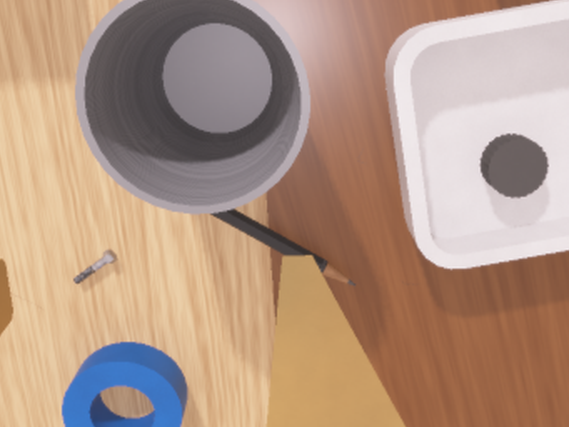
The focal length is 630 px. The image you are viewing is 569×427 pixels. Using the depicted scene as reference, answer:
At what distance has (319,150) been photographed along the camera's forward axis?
11.89 inches

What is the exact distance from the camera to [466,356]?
336 millimetres

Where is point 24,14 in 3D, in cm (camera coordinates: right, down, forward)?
(-11.4, -8.8, 28.3)

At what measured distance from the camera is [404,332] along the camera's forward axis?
332 millimetres

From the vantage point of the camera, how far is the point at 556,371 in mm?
339

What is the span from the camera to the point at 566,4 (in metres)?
0.256

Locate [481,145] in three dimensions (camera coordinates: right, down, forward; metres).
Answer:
(0.094, -0.032, 0.298)

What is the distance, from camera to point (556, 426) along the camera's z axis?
34.9 cm

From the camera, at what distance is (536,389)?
13.47 inches

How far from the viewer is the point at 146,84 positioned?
267mm

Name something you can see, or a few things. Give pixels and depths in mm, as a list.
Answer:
- pencil [276,241]: 307 mm
- cap [514,165]: 287 mm
- tray [536,99]: 291 mm
- bolt [97,266]: 314 mm
- cup [192,97]: 290 mm
